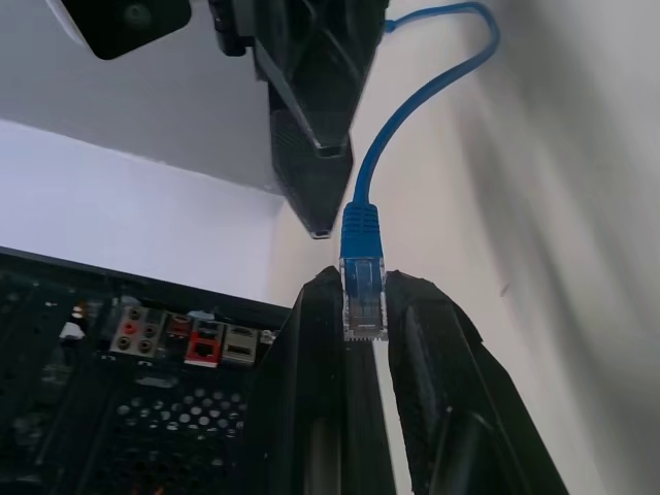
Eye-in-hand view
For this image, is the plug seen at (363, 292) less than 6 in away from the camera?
yes
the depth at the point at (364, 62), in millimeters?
87 mm
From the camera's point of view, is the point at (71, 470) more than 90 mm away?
yes
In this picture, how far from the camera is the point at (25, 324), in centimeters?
22.1 cm
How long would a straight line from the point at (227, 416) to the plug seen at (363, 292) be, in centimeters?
17.5 cm
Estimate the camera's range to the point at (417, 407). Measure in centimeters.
6.9 cm
